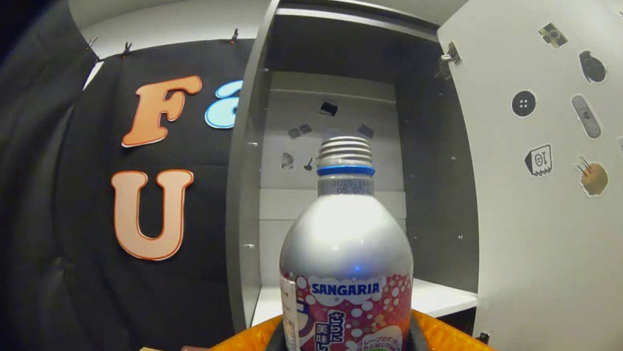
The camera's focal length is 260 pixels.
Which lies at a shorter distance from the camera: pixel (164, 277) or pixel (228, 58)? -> pixel (164, 277)
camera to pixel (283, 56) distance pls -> about 22.5 inches
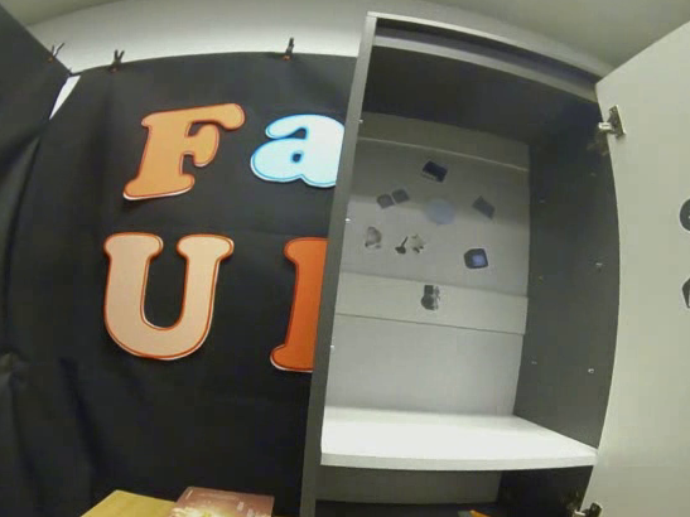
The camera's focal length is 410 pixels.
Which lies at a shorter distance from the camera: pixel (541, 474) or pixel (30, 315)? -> pixel (541, 474)
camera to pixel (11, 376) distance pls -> about 27.3 inches
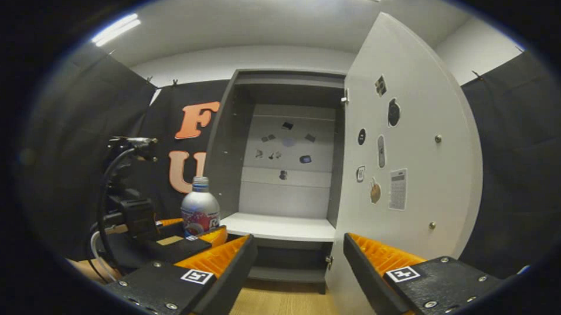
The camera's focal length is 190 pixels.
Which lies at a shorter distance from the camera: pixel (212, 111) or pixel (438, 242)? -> pixel (438, 242)
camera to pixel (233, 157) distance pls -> about 27.6 inches
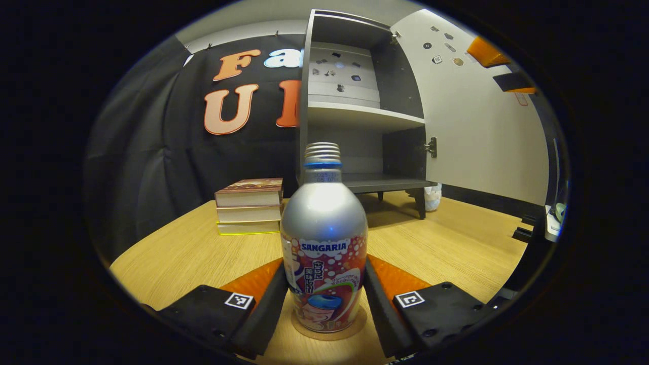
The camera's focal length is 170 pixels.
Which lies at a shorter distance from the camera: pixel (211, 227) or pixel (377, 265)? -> pixel (377, 265)
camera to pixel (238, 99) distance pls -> about 25.3 inches
